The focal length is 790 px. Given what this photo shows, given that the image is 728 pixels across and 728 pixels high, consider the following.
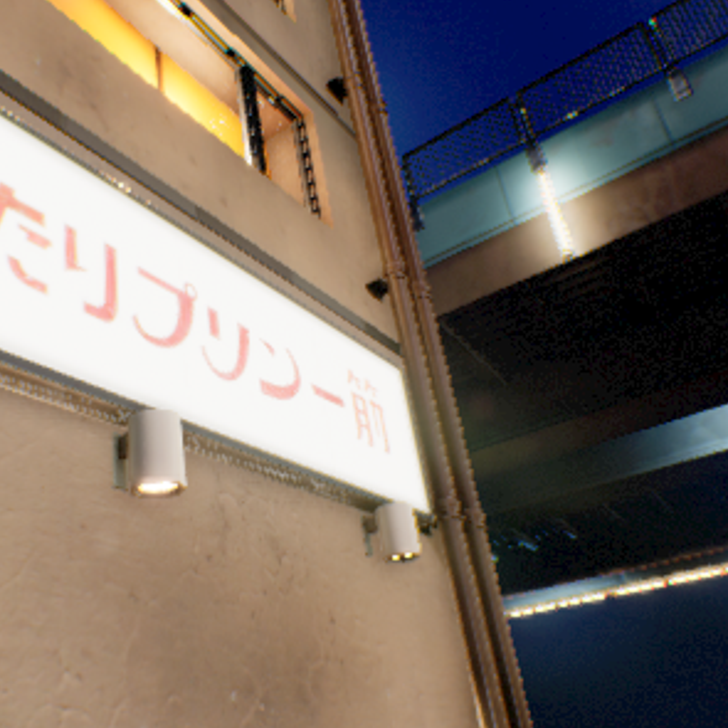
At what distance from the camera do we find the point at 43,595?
3438 millimetres

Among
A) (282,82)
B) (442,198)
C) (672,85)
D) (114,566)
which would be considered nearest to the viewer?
(114,566)

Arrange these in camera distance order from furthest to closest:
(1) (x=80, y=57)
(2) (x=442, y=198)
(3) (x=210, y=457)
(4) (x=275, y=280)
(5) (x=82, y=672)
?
1. (2) (x=442, y=198)
2. (4) (x=275, y=280)
3. (1) (x=80, y=57)
4. (3) (x=210, y=457)
5. (5) (x=82, y=672)

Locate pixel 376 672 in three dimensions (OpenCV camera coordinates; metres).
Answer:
(0.05, 2.22, 5.69)

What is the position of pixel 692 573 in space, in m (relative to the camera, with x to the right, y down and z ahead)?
(13.88, 9.14, 36.28)

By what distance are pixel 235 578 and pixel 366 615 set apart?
152cm

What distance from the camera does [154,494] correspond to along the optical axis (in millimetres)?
4066

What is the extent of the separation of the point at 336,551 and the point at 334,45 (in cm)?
720

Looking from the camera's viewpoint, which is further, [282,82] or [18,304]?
[282,82]

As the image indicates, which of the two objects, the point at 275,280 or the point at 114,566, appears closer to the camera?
the point at 114,566

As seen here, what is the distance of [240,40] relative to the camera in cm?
781

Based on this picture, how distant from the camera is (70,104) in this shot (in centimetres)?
498

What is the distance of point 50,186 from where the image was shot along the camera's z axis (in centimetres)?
416

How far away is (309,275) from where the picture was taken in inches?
283

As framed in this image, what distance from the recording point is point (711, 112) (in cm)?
1386

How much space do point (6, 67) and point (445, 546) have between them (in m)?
5.03

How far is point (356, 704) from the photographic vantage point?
210 inches

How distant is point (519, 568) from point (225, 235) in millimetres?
29898

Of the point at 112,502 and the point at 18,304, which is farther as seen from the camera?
the point at 112,502

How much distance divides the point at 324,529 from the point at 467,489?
223 cm

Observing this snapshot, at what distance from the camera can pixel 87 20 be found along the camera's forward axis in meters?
6.60

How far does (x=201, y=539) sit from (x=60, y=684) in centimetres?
132

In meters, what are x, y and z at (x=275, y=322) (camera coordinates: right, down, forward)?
(-0.69, -0.31, 5.81)
